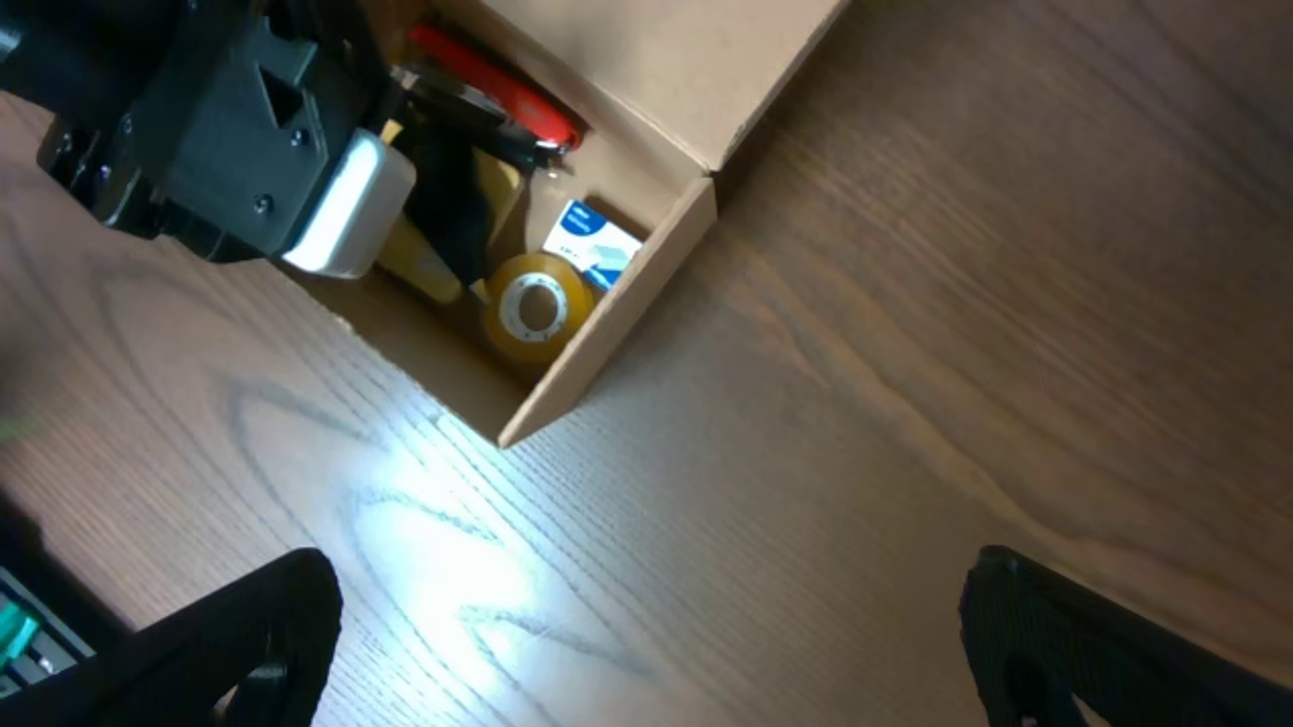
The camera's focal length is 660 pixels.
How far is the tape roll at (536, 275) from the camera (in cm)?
34.5
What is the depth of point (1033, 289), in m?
0.32
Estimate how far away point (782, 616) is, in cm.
34.6
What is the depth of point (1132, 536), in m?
0.32
